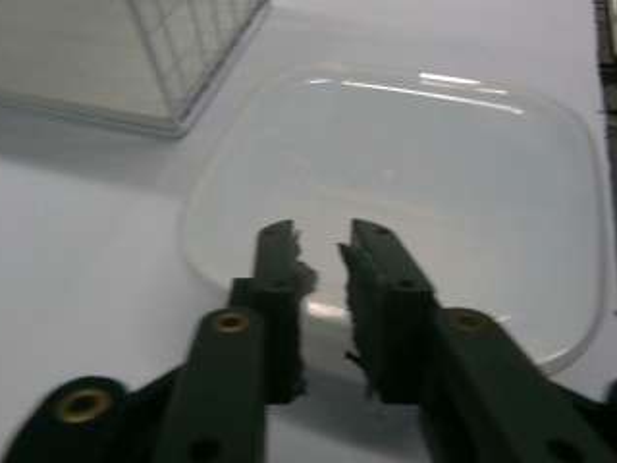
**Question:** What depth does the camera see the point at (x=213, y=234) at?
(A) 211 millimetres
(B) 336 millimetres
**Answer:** A

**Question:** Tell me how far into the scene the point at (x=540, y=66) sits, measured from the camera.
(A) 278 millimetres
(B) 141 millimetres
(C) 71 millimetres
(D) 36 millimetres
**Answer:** A

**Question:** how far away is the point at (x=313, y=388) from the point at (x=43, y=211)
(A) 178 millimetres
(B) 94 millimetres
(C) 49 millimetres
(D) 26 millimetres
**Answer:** A

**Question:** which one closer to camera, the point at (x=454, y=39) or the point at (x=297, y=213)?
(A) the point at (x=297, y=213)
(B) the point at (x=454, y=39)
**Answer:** A

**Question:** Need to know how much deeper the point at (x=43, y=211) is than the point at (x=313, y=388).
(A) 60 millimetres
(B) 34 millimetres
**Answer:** A

